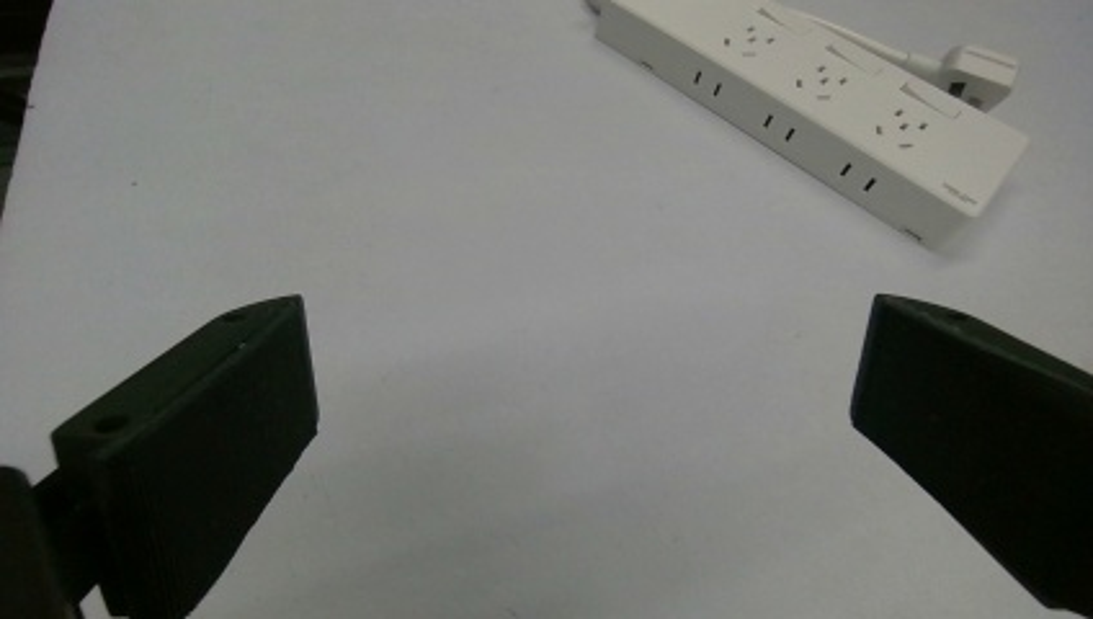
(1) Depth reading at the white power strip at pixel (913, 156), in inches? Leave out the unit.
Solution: 9.9
